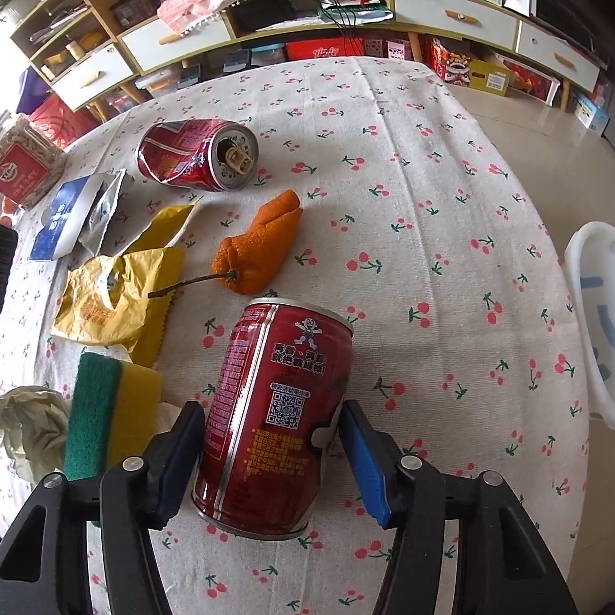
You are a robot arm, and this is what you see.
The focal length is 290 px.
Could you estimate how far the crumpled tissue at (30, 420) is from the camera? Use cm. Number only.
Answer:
13.5
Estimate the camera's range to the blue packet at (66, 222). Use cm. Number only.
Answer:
19.2
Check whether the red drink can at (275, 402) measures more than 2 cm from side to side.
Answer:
Yes.
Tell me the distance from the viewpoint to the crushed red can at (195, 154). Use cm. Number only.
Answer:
16.3
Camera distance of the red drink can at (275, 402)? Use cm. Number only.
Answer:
9.3
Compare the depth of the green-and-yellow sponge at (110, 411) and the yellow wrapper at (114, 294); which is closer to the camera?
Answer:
green-and-yellow sponge
